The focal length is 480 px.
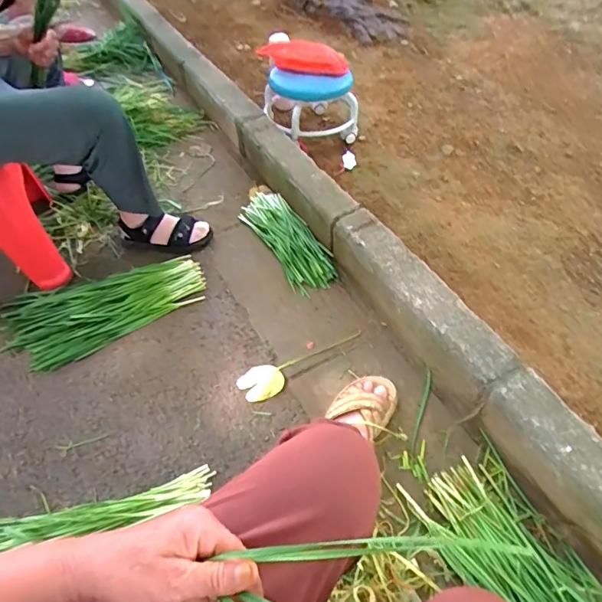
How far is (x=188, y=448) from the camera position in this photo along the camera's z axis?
2.908 feet

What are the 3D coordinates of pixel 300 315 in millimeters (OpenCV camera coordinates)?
(-1, 34, 1073)

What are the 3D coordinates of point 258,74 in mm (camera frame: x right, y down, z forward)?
(-169, -899, 1894)

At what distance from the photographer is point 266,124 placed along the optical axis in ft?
4.297

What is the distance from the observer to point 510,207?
1.268 m

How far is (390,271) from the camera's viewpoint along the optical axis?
96.1cm

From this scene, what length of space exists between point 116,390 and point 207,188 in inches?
26.23

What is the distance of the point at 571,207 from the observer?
124.5 centimetres

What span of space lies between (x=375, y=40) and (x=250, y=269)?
1180 millimetres

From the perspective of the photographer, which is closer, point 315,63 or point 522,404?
point 522,404

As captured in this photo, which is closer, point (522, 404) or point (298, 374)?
point (522, 404)

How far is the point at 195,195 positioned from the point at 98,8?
1420 millimetres

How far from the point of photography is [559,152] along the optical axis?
1.427 metres

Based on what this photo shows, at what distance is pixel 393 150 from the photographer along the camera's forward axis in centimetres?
141.9

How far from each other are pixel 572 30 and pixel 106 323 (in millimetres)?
2113

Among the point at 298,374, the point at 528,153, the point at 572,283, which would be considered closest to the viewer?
the point at 298,374

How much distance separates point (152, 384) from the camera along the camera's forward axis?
3.176ft

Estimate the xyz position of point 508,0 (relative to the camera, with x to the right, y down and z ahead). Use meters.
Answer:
(0.890, -1.286, 2.040)

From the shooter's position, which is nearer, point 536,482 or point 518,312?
point 536,482

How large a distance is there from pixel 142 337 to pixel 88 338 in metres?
0.119

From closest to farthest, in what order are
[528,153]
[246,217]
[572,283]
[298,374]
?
[298,374]
[572,283]
[246,217]
[528,153]

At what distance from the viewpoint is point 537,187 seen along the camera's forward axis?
4.295ft

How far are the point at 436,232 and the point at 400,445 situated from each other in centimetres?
57.1
